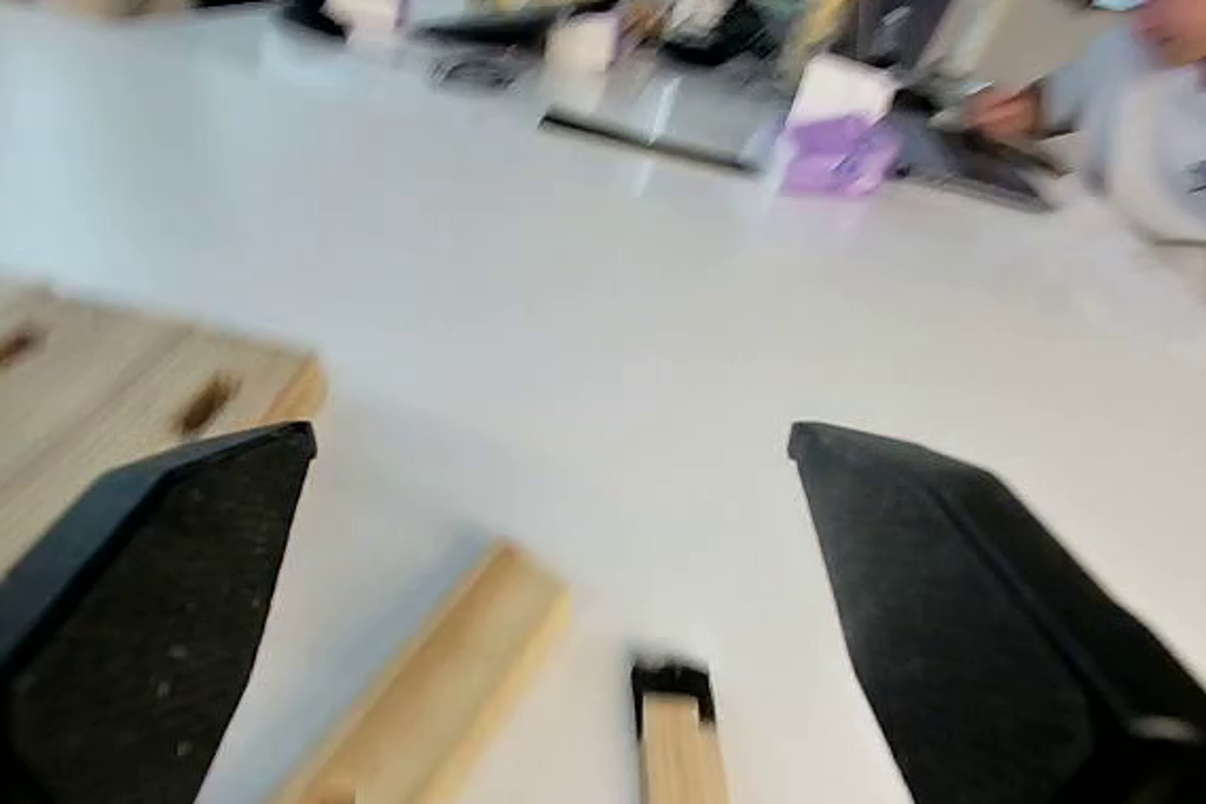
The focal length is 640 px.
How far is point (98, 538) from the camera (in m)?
0.062
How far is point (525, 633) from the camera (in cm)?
19.1
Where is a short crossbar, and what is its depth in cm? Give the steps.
Position in the image: (686, 792)
Endpoints: (639, 767), (721, 761)
Size in pixels = sqrt((721 - 639)^2 + (767 - 761)^2) = 82 px
True size ≈ 2.3 cm
Depth = focal length * true size / size in pixels = 640 * 2.3 / 82 = 18.0 cm
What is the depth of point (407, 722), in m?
0.170
